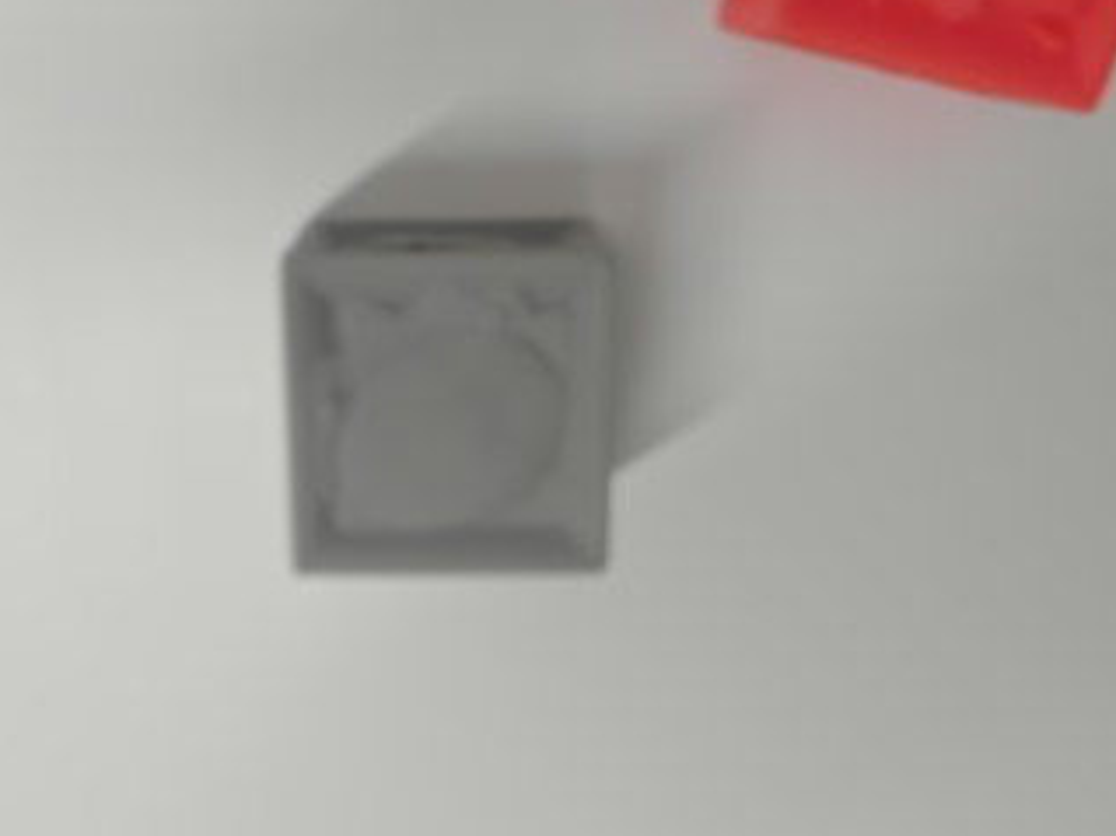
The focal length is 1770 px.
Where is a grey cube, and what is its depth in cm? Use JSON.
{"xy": [446, 341], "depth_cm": 28.9}
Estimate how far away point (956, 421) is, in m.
0.345
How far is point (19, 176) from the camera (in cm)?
33.3
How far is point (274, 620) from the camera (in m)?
0.358
